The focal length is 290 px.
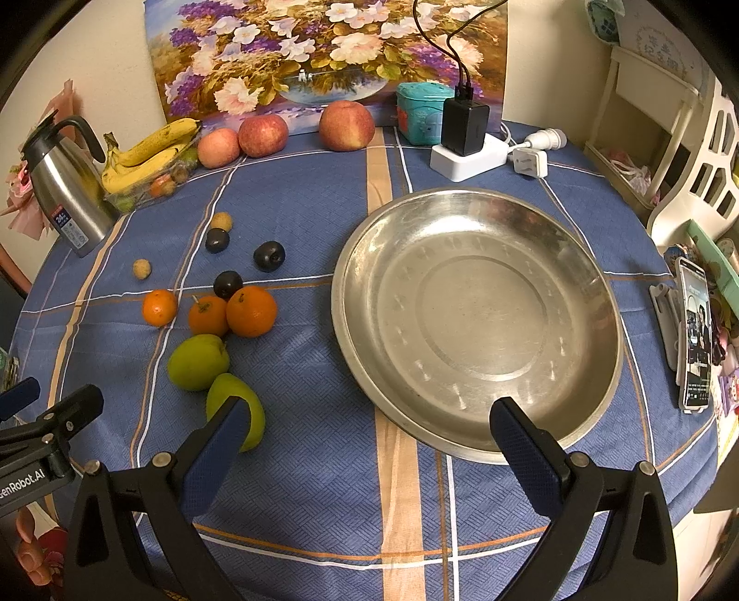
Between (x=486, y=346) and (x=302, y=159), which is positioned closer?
(x=486, y=346)

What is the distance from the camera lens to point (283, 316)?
0.217 m

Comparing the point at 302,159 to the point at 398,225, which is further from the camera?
the point at 302,159

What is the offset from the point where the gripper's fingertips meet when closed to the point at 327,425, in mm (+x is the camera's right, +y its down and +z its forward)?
(-28, 34, 46)

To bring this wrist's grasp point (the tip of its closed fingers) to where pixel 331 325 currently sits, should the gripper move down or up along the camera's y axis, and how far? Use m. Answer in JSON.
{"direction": "up", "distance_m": 0.030}

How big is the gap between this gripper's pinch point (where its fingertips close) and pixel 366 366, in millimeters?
36

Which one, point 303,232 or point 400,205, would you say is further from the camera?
point 303,232

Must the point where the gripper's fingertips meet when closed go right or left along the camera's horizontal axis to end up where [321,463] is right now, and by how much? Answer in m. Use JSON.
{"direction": "left", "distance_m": 0.031}

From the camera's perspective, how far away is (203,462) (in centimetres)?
6.5

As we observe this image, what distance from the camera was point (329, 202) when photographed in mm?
278

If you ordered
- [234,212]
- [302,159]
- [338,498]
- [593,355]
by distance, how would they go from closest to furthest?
[338,498]
[593,355]
[234,212]
[302,159]

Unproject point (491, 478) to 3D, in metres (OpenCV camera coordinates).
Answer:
(0.080, 0.104, 0.149)

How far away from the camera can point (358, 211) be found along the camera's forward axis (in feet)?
0.877

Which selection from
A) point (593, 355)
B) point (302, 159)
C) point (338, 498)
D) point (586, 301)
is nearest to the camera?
point (338, 498)

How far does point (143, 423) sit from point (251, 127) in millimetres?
390

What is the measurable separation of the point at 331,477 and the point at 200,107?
552mm

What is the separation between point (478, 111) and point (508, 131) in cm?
19.6

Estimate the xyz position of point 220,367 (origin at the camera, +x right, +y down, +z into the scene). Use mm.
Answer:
(-104, 35, 178)

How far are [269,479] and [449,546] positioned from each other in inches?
4.87

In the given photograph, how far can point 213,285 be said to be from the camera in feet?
0.783

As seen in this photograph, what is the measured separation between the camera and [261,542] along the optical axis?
0.131 meters

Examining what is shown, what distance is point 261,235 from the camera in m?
0.265

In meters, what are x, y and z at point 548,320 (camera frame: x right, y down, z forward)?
(0.151, 0.003, 0.203)

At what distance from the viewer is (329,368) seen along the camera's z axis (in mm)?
195

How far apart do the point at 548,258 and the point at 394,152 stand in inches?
9.34

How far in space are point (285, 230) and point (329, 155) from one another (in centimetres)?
15.3

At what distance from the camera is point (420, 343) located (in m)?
0.200
